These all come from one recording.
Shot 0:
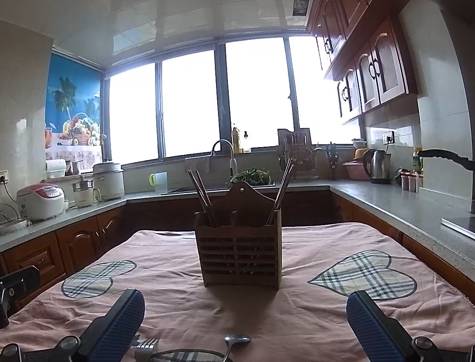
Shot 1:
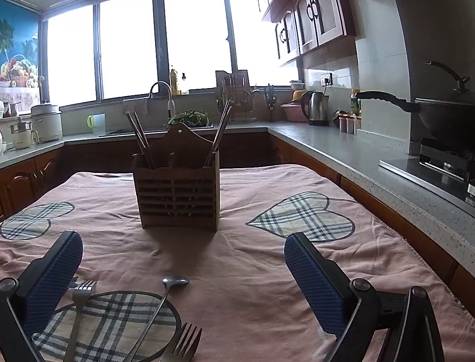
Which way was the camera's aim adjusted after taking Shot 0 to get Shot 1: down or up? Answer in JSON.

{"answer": "down"}

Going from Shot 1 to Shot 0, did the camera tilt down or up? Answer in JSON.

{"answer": "up"}

